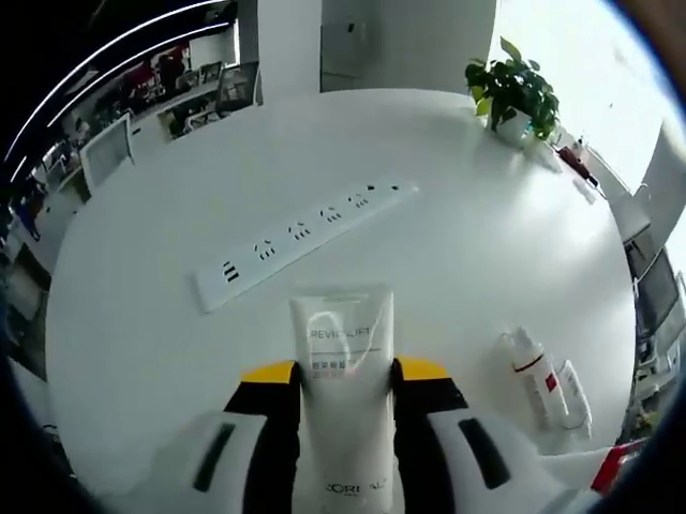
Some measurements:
### distance camera the surface at (344,76)
Use centimeters. No need to be exact.
242 cm

### Could you figure out which of the surface at (419,69) and the surface at (241,222) is farther away?
the surface at (419,69)

### how far is the surface at (284,95) from the surface at (344,76) in real life
Use centimeters. No need to be exact.
106 cm

### Which object has the greater depth, the surface at (311,206) or the surface at (264,384)?
the surface at (311,206)

### What distance is there between the surface at (264,384) and the surface at (311,206) in centimeters? No need to be exact.
21 cm

